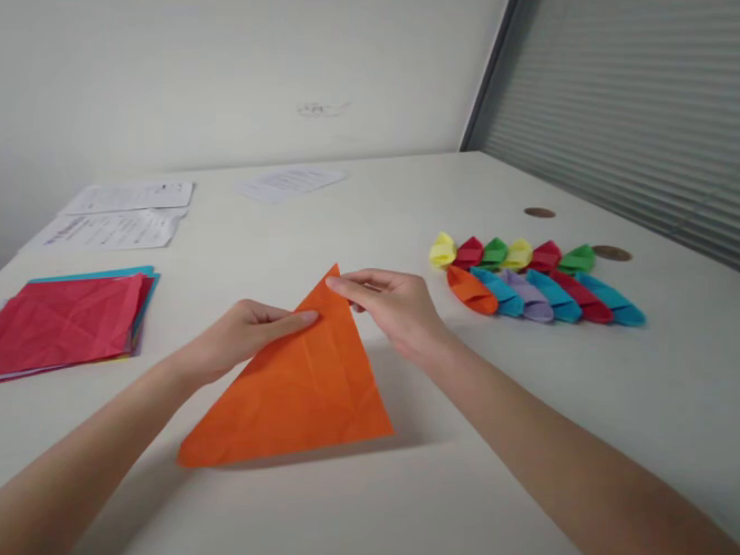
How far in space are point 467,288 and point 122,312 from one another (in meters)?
0.488

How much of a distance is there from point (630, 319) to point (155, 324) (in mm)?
611

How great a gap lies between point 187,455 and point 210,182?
2.624 feet

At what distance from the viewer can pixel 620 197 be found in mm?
853

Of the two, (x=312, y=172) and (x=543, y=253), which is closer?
(x=543, y=253)

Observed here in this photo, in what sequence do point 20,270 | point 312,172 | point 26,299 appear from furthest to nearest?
point 312,172
point 20,270
point 26,299

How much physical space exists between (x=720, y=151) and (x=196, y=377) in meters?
0.914

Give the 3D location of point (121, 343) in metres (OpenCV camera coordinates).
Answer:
(-0.306, 0.109, 0.386)

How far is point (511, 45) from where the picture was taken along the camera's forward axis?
96.3 centimetres

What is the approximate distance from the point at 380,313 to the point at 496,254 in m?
0.377

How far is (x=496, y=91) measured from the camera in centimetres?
103.9

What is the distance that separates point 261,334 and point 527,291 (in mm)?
396

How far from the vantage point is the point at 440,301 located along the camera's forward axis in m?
0.537

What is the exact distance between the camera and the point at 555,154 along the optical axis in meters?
0.935

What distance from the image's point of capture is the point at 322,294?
1.043 ft

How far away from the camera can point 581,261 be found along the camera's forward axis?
24.20 inches

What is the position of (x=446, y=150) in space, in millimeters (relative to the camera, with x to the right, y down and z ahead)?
(257, -592, 1280)

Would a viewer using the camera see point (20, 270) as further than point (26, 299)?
Yes

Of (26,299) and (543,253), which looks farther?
(543,253)

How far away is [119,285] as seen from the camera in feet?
1.557

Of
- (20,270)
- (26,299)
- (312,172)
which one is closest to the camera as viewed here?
(26,299)

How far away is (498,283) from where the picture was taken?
1.792ft

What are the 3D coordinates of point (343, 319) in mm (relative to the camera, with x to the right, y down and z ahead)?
(-26, 50, 320)
